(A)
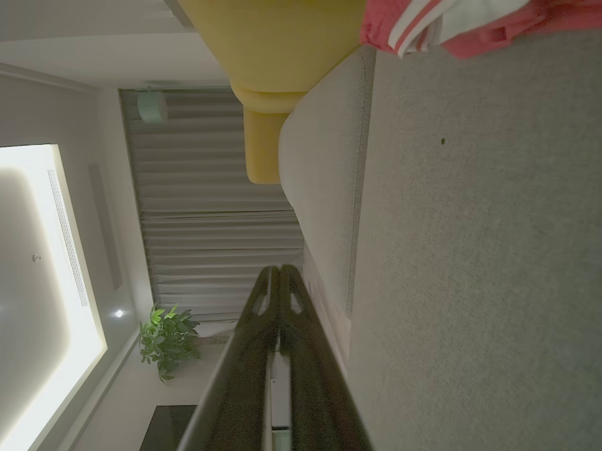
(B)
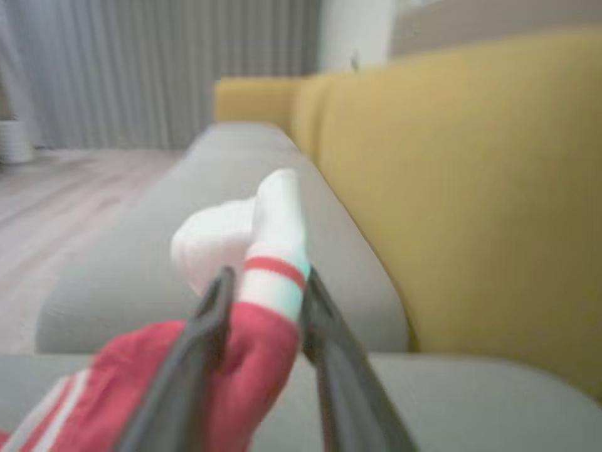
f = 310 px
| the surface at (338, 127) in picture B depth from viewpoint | 3.6 ft |
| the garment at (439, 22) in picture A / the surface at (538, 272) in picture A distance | 0.4 ft |
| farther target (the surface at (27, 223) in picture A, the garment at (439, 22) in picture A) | the surface at (27, 223) in picture A |
